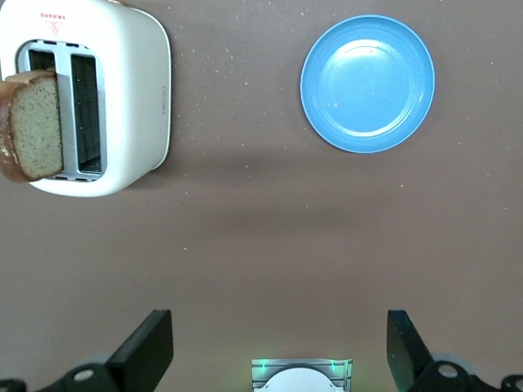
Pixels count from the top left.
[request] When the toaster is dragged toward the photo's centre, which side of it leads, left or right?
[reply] Right
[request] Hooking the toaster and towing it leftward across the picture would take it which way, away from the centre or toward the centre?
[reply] Away from the centre
